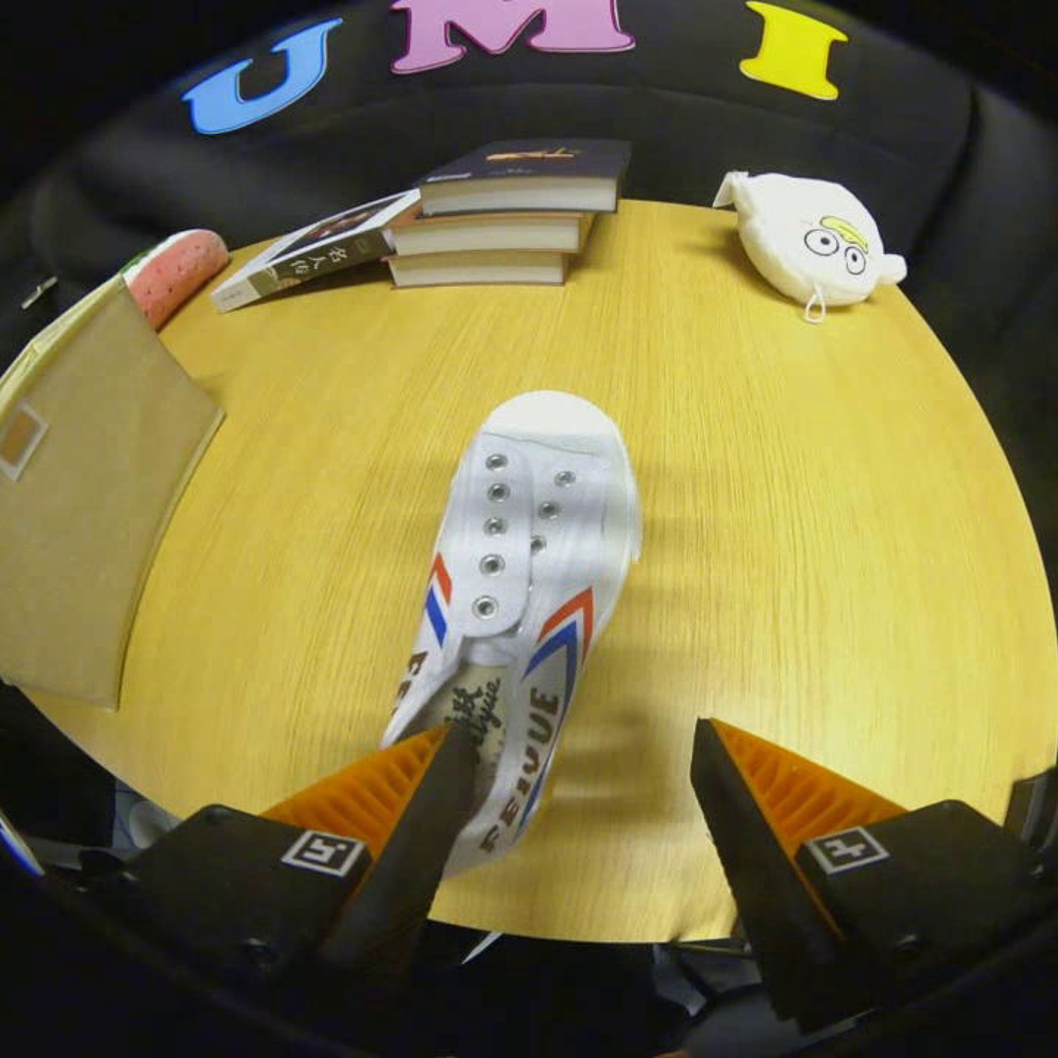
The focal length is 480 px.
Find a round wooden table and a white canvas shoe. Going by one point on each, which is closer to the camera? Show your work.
Round wooden table: at (811, 588), depth ≈ 23.6 cm
White canvas shoe: at (522, 573), depth ≈ 18.6 cm
Depths: 18.6 < 23.6
Closer: white canvas shoe
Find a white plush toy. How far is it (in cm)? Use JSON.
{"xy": [819, 243], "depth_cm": 29.0}
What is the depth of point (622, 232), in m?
0.416
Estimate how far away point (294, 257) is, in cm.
32.0
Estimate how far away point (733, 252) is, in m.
0.402
